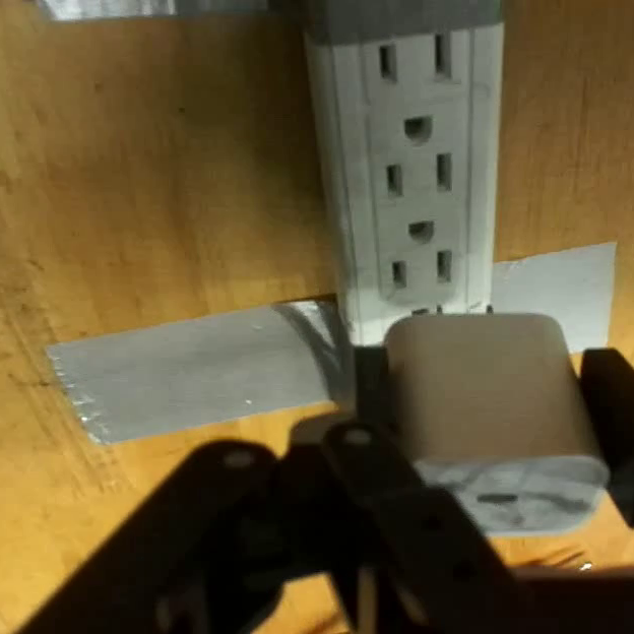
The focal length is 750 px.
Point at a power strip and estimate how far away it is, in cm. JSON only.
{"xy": [406, 87], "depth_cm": 17.2}
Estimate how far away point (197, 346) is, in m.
0.243
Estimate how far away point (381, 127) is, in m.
0.177
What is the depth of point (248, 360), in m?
0.251
